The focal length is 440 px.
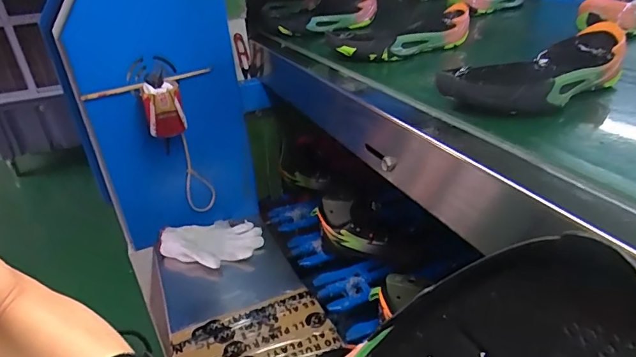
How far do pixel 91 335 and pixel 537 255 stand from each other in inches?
11.02

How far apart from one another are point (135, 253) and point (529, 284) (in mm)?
904

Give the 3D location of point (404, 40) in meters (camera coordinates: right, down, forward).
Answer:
(0.128, -0.204, 0.655)

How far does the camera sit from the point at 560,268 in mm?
166

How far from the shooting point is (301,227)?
3.325 ft

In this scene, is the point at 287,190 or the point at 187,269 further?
the point at 287,190

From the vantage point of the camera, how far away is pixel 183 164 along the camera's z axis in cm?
89.6

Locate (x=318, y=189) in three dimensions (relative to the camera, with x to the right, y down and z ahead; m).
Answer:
(0.002, 0.025, 1.069)

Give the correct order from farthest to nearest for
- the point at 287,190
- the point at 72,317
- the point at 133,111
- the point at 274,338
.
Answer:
the point at 287,190 > the point at 133,111 > the point at 274,338 > the point at 72,317

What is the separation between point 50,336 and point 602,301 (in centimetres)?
31.3

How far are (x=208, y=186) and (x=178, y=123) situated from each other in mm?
176

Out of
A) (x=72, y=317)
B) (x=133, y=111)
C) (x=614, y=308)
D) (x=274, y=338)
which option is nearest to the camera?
(x=614, y=308)

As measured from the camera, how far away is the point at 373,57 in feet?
2.11

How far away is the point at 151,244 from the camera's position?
936mm

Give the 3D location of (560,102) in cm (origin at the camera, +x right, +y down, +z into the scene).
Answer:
(24.3, -7.6, 44.2)

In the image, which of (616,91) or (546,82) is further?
(616,91)

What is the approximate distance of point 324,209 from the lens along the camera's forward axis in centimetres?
87.4

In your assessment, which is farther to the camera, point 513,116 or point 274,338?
point 274,338

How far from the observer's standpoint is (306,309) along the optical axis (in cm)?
73.5

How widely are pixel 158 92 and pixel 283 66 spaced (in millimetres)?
222

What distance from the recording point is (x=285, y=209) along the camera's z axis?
104.8 cm

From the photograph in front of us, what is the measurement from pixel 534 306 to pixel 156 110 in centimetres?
71.5

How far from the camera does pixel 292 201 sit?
1104mm
